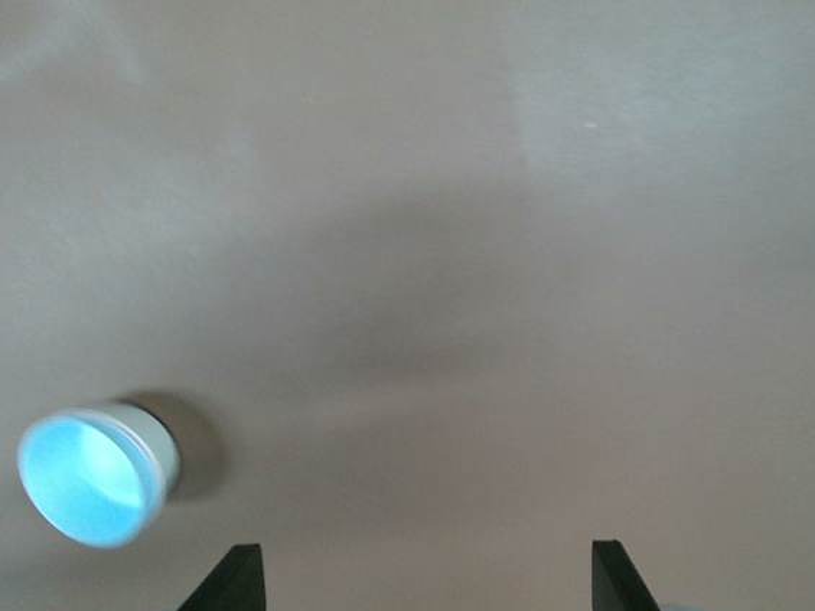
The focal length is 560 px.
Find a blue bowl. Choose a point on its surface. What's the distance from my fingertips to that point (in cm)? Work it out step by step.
Where the fingertips would meet: at (428, 551), depth ≈ 16.4 cm
Blue bowl: at (88, 476), depth ≈ 51.4 cm
Forward = object depth − fingertip depth = 51.4 − 16.4 = 35.0 cm
Right of the fingertips ≈ -34.0 cm
Down from the fingertips ≈ 6.0 cm
Straight-line distance = √(forward² + right² + down²) = √(35.0² + (-34.0)² + 6.0²) = 49.2 cm
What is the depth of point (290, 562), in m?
0.577
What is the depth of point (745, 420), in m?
0.469
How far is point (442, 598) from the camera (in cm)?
57.0
